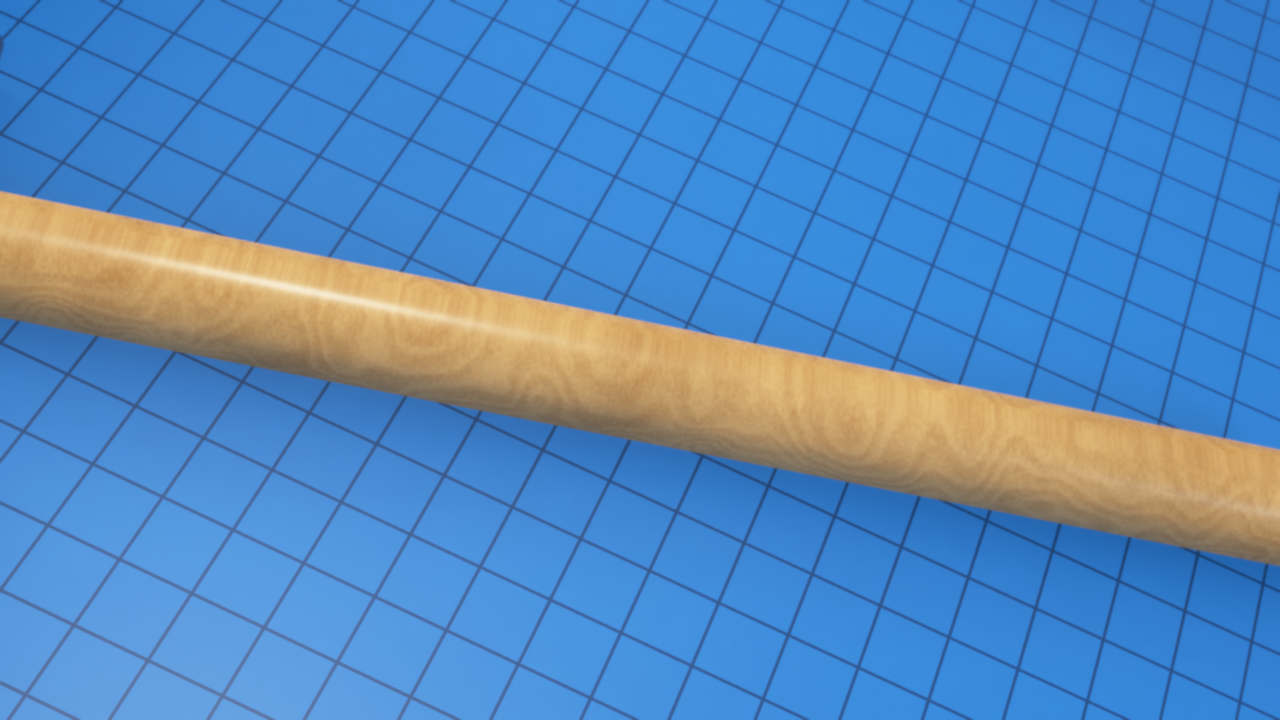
Find the depth of the surface at 133,121. [cm]
=> 38.1 cm
For this image, determine the depth of the surface at 161,253. [cm]
=> 33.2 cm
Could you estimate how far the surface at 239,345 is from the camera? [cm]
=> 33.5 cm
Estimate the distance from the camera to the surface at 921,428. [cm]
=> 34.6 cm
Now find how far the surface at 161,253 is from the surface at 675,292. [cm]
=> 11.4 cm
